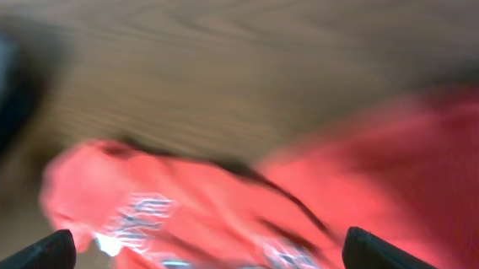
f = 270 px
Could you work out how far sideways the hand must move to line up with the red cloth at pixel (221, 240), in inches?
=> 0.6 to the right
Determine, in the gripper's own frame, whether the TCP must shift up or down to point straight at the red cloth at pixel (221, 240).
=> down
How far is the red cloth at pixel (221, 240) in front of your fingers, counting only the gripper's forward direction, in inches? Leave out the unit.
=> 6.1
